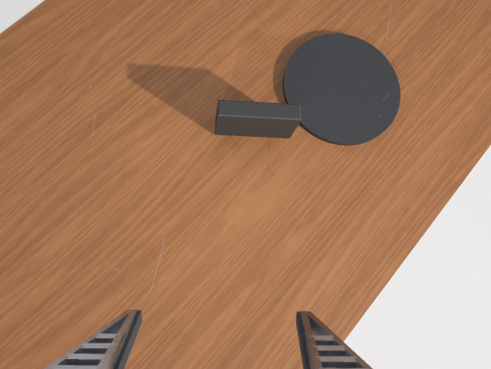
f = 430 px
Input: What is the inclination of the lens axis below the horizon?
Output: 74 degrees
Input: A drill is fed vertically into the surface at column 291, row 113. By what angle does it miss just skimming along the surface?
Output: 90 degrees
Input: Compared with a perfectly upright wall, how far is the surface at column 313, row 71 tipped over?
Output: 90 degrees
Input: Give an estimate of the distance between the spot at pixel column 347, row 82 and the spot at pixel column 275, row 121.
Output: 3.0 inches
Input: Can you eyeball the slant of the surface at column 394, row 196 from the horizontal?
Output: 0 degrees
